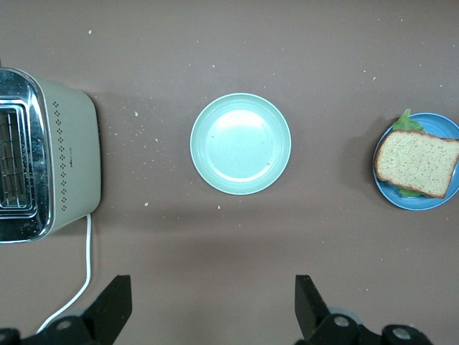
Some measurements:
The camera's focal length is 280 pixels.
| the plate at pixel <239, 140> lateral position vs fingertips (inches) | right: 1.0 |
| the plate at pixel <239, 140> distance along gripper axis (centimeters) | 40.6 |
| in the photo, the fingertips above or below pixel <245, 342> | above |
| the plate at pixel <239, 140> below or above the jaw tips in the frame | above |
